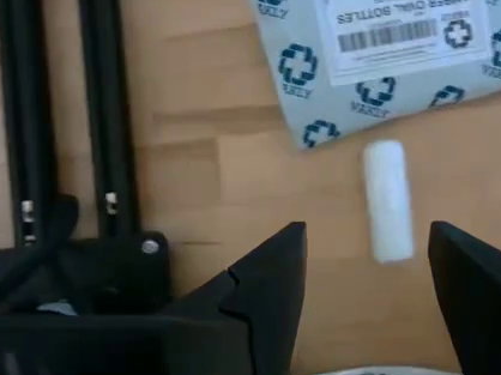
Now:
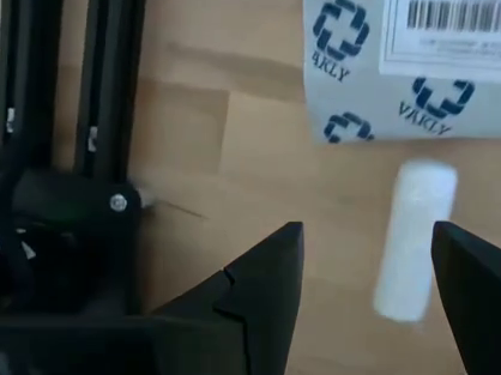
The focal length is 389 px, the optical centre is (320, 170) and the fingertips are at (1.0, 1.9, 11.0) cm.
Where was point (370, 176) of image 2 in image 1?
[343, 165]
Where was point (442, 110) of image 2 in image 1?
[380, 100]
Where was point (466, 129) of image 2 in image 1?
[399, 109]
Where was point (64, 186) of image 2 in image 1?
[97, 248]
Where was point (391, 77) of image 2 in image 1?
[340, 86]
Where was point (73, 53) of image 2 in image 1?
[75, 144]
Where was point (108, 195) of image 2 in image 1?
[139, 243]
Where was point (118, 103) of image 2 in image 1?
[126, 170]
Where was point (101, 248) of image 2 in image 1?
[141, 291]
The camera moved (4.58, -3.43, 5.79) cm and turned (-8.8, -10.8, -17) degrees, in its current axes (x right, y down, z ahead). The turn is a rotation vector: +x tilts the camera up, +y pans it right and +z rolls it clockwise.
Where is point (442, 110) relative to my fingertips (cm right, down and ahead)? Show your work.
Same point in image 1: (380, 100)
Lens distortion: small
With the camera's turn undone = (380, 100) rotated by (8.8, 10.8, 17) degrees = (491, 66)
Disparity in x = 491 - 442 = 49 px
Pixels from centre = 491 - 320 = 171 px
Depth = (focal length · move right - pixels from centre · move ahead) / disparity = (389 · 4.58 - 171 · 5.79) / 49 = (1781.62 - 990.09) / 49 = 791.53 / 49 = 16.2 cm
Right of the camera = (x - centre x) · depth / focal length = (442 - 320) · 16.2 / 389 = 5.1 cm
Down from the camera = (y - centre y) · depth / focal length = (110 - 170) · 16.2 / 389 = -2.5 cm
From the fingertips = (right, down, depth) - fingertips = (5.1, -2.5, 16.2) - (1.0, 1.9, 11.0) = (4.1, -4.4, 5.2) cm
If I closed now, would that point be between the fingertips? no
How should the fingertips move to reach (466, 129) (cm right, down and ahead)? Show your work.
Same point in image 1: (399, 109)
Lens distortion: small
With the camera's turn undone = (399, 109) rotated by (8.8, 10.8, 17) degrees = (508, 81)
Disparity in y = 81 - 129 = -48 px
Pixels from centre = 81 - 170 = -89 px
Depth = (focal length · move down - pixels from centre · move ahead) / disparity = (389 · (-3.43) - (-89) · 5.79) / (-48) = (-1334.27 - (-515.31)) / (-48) = -818.96 / (-48) = 17.1 cm
Right of the camera = (x - centre x) · depth / focal length = (466 - 320) · 17.1 / 389 = 6.4 cm
Down from the camera = (y - centre y) · depth / focal length = (129 - 170) · 17.1 / 389 = -1.8 cm
From the fingertips = (right, down, depth) - fingertips = (6.4, -1.8, 17.1) - (1.0, 1.9, 11.0) = (5.4, -3.7, 6.1) cm
If I closed now, would that point be between the fingertips? no
